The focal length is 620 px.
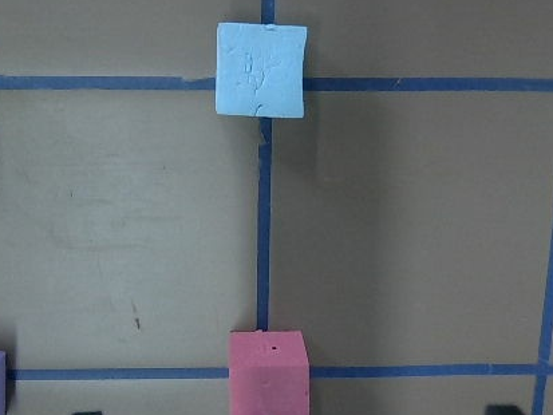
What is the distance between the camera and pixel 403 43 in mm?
473

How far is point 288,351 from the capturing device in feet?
1.581

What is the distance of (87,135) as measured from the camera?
0.468m

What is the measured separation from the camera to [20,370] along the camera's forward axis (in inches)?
19.92

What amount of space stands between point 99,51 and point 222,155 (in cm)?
12.1

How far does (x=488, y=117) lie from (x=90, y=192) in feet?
1.034

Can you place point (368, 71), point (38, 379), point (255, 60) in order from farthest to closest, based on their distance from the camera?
point (38, 379)
point (368, 71)
point (255, 60)

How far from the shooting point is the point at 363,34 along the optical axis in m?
0.469

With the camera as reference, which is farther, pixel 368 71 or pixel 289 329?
pixel 289 329

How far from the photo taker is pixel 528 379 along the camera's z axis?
0.546 metres

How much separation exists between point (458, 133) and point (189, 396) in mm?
308

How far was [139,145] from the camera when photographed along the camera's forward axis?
0.473 metres

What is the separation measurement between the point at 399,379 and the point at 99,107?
0.334 m

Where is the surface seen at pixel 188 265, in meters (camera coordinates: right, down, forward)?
(-0.071, 0.047, 0.498)

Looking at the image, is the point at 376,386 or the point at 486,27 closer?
the point at 486,27

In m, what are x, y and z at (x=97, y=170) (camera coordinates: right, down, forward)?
(-0.139, -0.029, 0.475)

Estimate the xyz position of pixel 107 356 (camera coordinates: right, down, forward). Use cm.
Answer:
(-14.0, 12.4, 50.9)

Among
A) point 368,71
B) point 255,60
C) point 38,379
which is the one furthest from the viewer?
point 38,379

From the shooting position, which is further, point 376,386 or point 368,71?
point 376,386

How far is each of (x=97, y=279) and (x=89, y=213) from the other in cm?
5.4

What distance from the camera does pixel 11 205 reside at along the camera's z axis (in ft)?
1.558

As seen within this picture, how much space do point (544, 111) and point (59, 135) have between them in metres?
0.375

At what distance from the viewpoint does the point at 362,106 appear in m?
0.481
